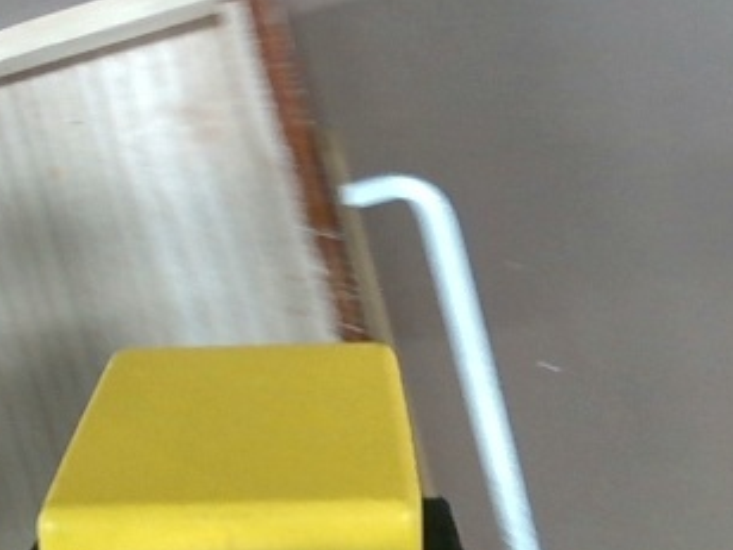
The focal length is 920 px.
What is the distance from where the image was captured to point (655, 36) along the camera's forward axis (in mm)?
428

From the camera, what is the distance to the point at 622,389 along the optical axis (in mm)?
473

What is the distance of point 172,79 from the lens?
0.890 feet

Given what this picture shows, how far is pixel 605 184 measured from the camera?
44.8 cm

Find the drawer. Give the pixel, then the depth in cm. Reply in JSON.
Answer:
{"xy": [67, 251], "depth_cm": 28.6}

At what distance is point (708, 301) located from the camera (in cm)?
45.7

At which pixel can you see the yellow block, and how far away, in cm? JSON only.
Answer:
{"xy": [236, 539], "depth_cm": 11.8}

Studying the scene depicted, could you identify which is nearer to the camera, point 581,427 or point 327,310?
point 327,310

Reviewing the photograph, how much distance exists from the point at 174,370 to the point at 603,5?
0.342 m

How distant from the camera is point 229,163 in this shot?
0.276 meters

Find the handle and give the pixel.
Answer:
(460, 346)

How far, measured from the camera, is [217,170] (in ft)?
0.906

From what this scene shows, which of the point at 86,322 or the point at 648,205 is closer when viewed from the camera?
the point at 86,322

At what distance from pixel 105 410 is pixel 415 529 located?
1.98 inches

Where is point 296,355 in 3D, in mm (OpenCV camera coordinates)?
(-12, 13, 152)

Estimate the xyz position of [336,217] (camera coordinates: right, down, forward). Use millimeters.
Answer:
(-9, -17, 270)

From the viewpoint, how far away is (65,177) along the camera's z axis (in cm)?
28.1

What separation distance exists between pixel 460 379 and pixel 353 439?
13.92 inches

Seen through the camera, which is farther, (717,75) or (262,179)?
(717,75)

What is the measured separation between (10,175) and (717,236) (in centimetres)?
32.5
